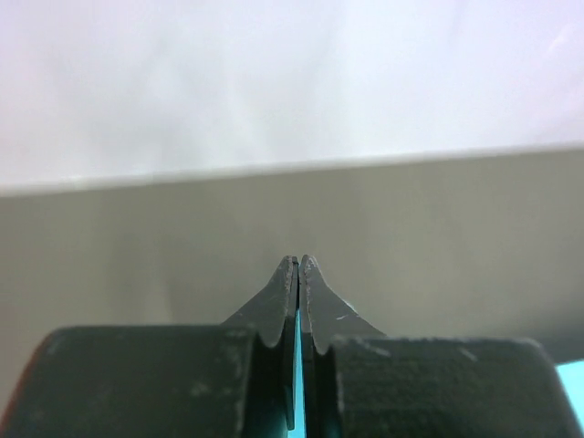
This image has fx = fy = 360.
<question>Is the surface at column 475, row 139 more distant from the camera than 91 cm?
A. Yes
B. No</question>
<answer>B</answer>
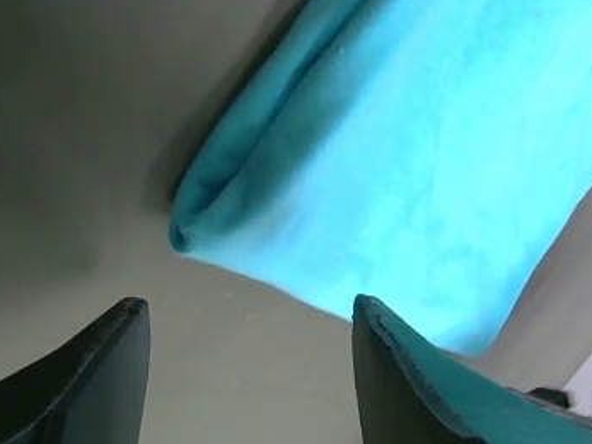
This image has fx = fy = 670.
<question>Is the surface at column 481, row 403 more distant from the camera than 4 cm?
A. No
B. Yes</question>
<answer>B</answer>
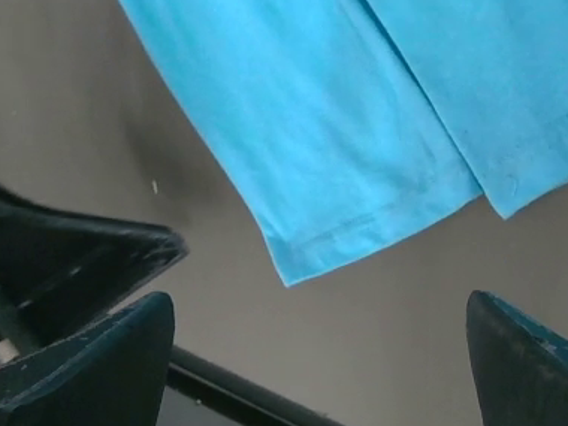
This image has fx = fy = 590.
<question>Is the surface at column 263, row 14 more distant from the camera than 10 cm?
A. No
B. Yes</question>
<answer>B</answer>
